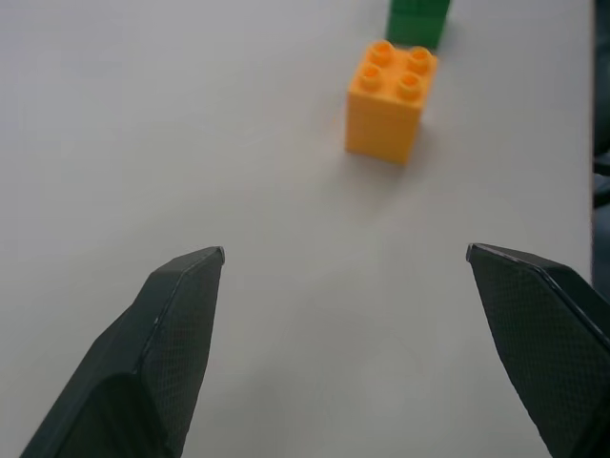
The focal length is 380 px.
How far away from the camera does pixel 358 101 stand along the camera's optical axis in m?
0.159

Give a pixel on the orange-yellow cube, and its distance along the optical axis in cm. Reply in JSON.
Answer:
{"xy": [390, 98], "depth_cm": 15.4}

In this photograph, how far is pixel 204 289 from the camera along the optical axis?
8.3 cm

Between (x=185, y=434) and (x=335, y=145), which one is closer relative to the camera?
(x=185, y=434)

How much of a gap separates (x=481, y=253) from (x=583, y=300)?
0.094 feet

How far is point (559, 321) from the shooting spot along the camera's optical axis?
6.7 cm

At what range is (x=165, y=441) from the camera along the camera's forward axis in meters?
0.062

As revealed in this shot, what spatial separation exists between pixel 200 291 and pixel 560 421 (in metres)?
0.072

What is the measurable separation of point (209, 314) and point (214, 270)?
0.011 metres

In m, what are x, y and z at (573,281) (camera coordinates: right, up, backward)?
(0.050, -0.009, -0.069)

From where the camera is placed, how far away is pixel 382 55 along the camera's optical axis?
0.161m

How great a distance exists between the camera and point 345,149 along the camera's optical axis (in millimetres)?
186

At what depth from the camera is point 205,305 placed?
83 mm

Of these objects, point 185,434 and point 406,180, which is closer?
point 185,434

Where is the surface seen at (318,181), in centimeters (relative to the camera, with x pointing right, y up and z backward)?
(0.7, 2.3, -17.8)

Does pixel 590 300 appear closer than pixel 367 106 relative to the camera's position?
Yes

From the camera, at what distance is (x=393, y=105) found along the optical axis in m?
0.154

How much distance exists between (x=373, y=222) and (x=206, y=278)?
0.097m
